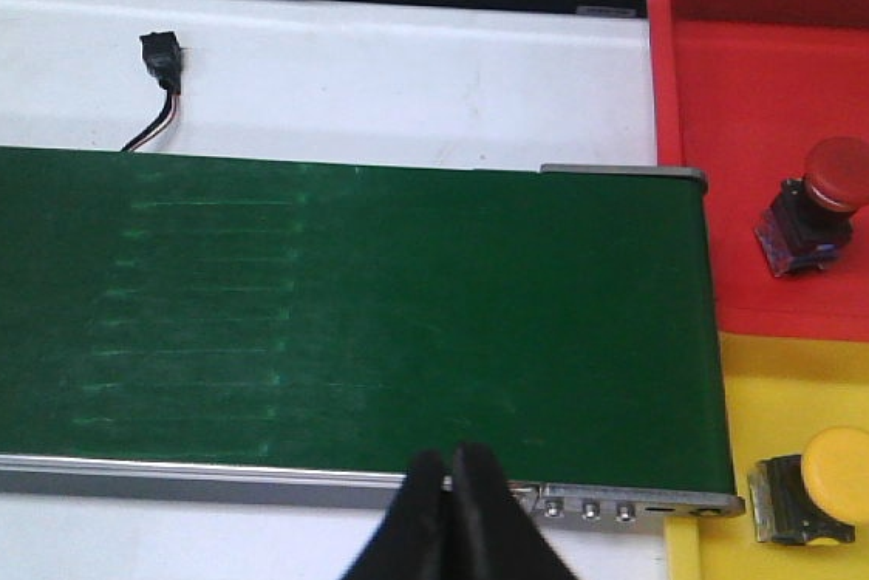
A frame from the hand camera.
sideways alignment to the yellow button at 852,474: right by 15.1 centimetres
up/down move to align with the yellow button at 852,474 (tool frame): down by 9.5 centimetres
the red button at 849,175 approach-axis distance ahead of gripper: 25.6 centimetres
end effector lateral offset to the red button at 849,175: right by 18.1 centimetres
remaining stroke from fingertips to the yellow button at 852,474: 15.6 centimetres
